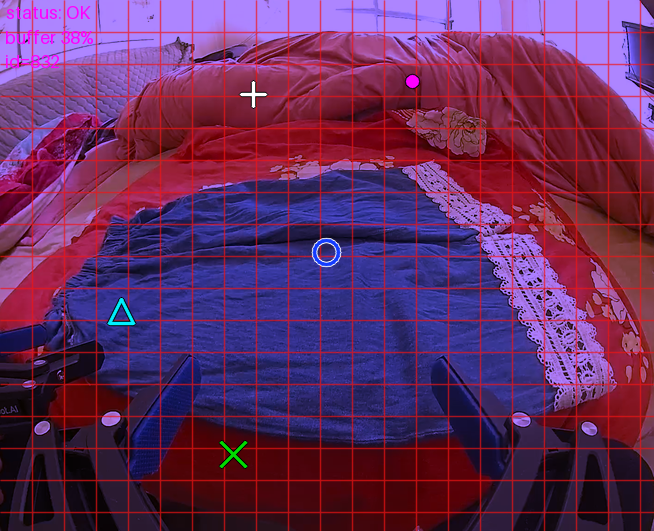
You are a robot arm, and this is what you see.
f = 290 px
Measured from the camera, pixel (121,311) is 7.7 inches away.
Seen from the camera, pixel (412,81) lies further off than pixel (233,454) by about 14.4 inches.
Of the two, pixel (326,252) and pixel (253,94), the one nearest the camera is pixel (326,252).
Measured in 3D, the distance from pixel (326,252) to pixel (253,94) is 21.6 inches.
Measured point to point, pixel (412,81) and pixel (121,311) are 25.4 inches apart.
